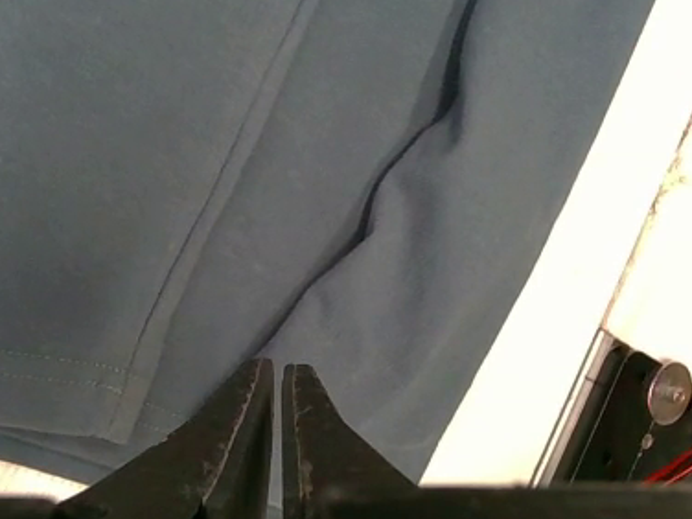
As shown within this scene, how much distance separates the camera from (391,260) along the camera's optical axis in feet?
0.833

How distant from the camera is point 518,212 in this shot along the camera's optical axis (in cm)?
27.7

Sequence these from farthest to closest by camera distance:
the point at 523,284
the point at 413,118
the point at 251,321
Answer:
the point at 523,284, the point at 413,118, the point at 251,321

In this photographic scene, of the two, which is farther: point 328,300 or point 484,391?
point 484,391

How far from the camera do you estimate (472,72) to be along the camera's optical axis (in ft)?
0.873

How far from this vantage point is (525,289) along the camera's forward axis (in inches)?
11.57

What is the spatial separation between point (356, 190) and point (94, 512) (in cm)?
18.8

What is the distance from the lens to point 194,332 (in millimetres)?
228

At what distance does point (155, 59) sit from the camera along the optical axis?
0.212 meters

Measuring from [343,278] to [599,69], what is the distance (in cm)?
14.1

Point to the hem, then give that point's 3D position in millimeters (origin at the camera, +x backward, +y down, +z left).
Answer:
(133, 381), at (-220, 38, 66)

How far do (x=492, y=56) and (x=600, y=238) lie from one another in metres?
0.094

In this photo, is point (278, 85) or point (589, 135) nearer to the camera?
point (278, 85)

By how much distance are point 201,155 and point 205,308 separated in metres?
0.048

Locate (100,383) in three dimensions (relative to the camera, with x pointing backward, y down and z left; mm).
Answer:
(-215, 38, 75)

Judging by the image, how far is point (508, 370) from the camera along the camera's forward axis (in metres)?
0.295

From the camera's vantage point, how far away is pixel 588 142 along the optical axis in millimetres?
300

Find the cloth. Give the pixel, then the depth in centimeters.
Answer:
[92, 83], 20.4 centimeters

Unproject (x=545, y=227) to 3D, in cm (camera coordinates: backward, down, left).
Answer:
(-28.7, -1.2, -7.8)
